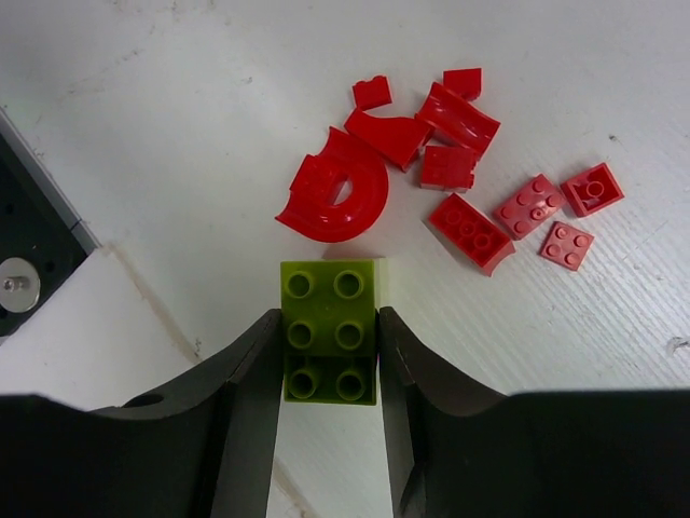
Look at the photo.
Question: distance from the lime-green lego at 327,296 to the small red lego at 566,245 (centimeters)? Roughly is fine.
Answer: The segment joining the lime-green lego at 327,296 and the small red lego at 566,245 has a length of 10cm.

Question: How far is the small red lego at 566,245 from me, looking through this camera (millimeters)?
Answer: In this image, the depth of the small red lego at 566,245 is roughly 174mm.

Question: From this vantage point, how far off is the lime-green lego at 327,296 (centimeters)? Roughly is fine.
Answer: The depth of the lime-green lego at 327,296 is 14cm.

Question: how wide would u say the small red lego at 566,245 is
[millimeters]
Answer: To fit around the small red lego at 566,245, the fingers should spread 16mm.

